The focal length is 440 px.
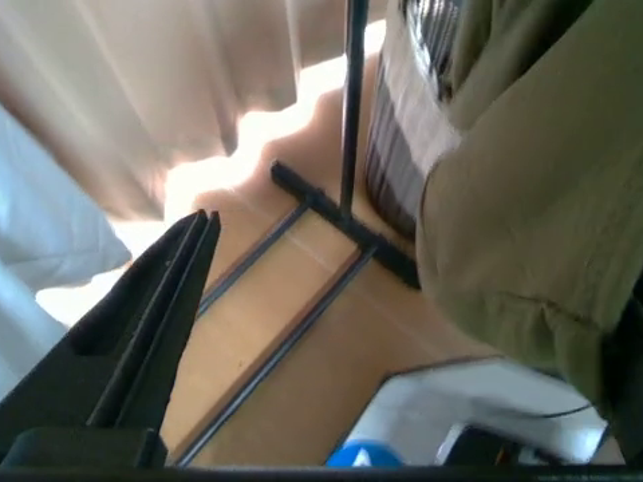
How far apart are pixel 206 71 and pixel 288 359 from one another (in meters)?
0.479

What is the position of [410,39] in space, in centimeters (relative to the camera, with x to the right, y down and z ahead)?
(10.0, -22.5, 47.7)

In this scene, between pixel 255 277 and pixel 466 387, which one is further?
pixel 255 277

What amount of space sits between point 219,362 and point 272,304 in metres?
0.133

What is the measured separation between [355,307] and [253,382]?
0.218 meters

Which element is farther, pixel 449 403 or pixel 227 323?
pixel 227 323

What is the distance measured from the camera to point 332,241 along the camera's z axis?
2.764 feet

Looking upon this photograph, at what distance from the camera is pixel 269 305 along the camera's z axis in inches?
31.02

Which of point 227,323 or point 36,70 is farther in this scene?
point 227,323

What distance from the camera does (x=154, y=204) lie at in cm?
74.2

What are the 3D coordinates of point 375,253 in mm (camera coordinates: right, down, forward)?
(105, 24, 826)

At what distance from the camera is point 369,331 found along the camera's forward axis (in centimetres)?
76.9

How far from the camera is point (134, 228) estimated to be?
28.91 inches

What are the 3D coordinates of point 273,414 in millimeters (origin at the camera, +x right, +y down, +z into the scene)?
(-76, 282, 708)

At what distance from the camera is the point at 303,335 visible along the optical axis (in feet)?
2.517

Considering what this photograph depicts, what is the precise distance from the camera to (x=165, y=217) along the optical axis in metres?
0.781

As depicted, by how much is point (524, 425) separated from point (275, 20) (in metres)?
0.654

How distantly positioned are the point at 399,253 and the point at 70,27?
59.1 cm

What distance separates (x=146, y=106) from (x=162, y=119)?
0.037m

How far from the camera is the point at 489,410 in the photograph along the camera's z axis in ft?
1.576

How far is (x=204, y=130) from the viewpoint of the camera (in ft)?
2.346
